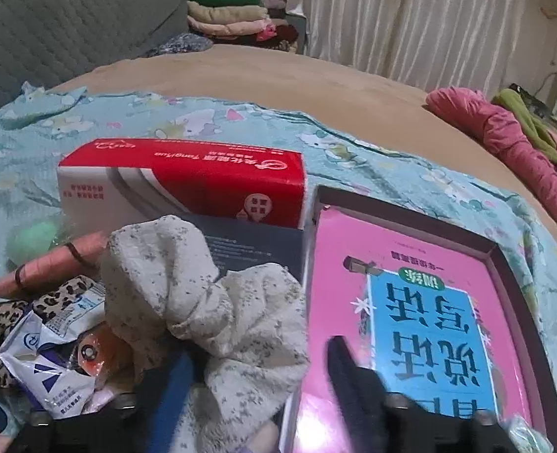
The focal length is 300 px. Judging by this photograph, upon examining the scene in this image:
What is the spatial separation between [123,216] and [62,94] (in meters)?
0.572

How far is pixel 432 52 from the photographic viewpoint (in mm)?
2209

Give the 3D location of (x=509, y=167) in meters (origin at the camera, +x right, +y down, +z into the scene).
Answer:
(0.684, -0.198, 0.700)

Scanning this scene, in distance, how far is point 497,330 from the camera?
0.714ft

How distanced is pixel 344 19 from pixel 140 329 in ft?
9.316

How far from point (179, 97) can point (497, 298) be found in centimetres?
61.4

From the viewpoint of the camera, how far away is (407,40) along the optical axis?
2187 millimetres

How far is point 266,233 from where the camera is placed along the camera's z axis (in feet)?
0.554

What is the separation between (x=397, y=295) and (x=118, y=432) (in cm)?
22.3

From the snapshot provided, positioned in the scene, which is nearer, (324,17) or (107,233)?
(107,233)

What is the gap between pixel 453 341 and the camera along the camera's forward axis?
0.200 m

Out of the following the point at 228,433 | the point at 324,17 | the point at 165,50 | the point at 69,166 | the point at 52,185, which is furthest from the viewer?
the point at 324,17

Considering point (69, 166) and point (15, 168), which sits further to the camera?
point (15, 168)

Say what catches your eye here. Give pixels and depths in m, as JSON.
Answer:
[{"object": "dark tray", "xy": [518, 296], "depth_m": 0.226}, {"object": "red-and-white carton", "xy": [181, 184], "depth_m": 0.177}, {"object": "pink book", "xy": [423, 320], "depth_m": 0.214}]

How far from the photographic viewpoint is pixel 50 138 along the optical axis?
37.5 centimetres

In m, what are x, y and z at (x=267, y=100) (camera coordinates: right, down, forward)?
(-0.020, -0.268, 0.610)

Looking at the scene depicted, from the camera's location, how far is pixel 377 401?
0.072 m

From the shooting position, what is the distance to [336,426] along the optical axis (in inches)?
5.57
